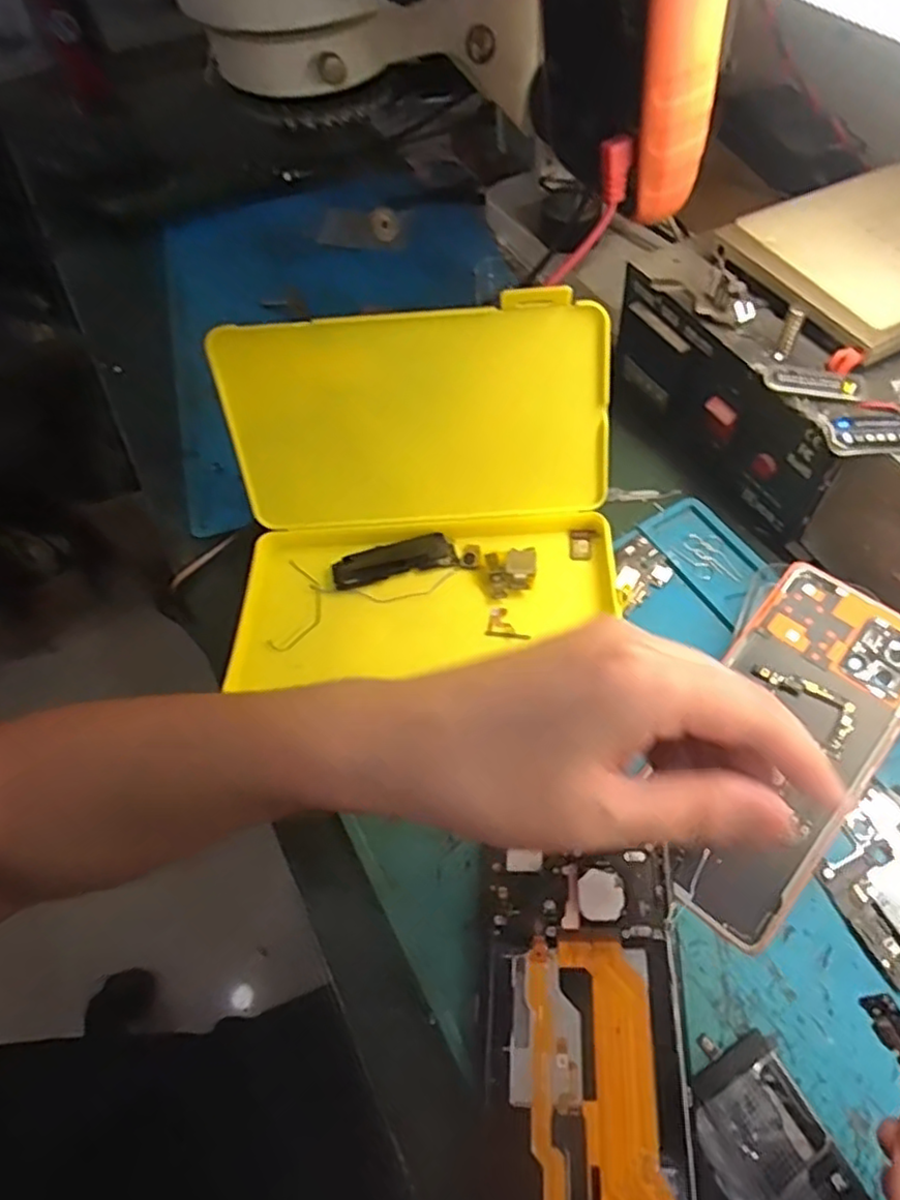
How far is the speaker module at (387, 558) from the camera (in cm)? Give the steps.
Endpoints: (331, 574), (454, 547)
Physical size ≈ 6.8 cm
Apparent size = √((454 − 331)² + (574 − 547)²) = 126 px
Focal length ≈ 680 px
Depth = focal length × physical size / apparent size = 680 × 6.8 / 126 = 36.7 cm
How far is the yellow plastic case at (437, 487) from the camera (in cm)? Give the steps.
Endpoints: (204, 349), (612, 349)
Physical size ≈ 19.5 cm
Apparent size = 612 − 204 = 408 px
Depth = focal length × physical size / apparent size = 680 × 19.5 / 408 = 32.5 cm
